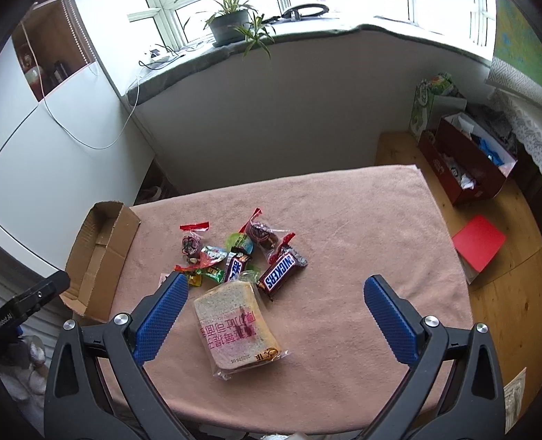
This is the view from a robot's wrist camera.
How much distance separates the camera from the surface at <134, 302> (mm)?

313mm

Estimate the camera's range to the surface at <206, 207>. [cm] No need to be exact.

39cm

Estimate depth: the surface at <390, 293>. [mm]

86mm

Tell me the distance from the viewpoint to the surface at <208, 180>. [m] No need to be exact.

0.98m

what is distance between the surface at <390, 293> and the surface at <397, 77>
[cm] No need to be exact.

79cm

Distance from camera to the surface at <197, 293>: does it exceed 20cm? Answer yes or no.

Yes

